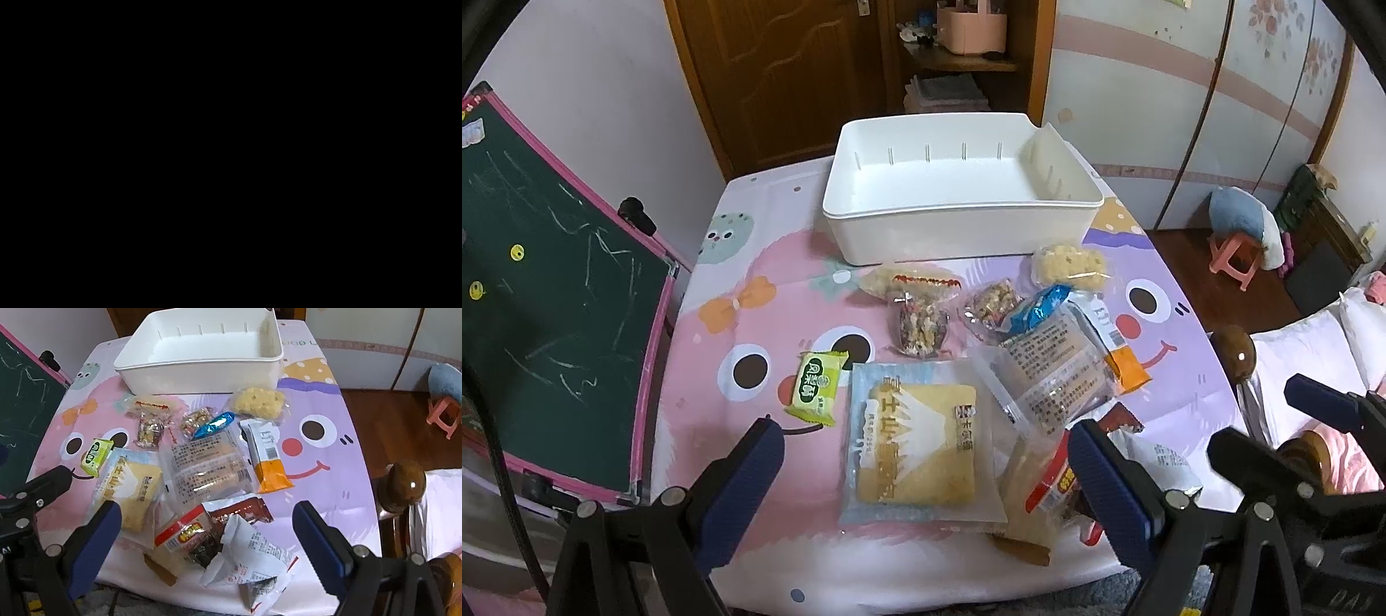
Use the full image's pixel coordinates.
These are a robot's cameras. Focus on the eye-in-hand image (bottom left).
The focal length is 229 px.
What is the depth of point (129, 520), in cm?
28.9
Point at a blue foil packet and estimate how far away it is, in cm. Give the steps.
Position in the image: (213, 424)
Edges: (192, 439), (235, 413)
Apparent span = sqrt((235 - 192)^2 + (439 - 413)^2) = 50 px
Real span ≈ 7.4 cm
Distance = focal length * real span / apparent span = 229 * 7.4 / 50 = 33.9 cm
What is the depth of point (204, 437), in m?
0.306
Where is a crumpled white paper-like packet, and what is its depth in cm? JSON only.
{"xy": [248, 559], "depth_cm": 20.2}
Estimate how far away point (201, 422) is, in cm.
36.2
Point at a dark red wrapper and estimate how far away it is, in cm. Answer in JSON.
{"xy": [244, 510], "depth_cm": 27.5}
